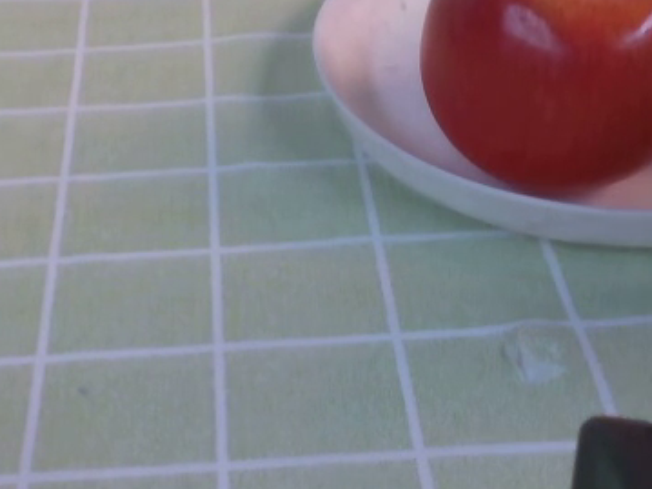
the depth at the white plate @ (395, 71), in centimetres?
39.2 cm.
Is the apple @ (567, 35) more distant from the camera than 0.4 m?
No.
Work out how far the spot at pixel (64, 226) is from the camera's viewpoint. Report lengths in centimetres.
33.2 cm.
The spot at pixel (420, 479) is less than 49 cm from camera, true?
Yes.
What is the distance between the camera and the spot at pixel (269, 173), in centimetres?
35.2 cm.
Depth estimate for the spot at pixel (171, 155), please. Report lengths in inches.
14.2 in.
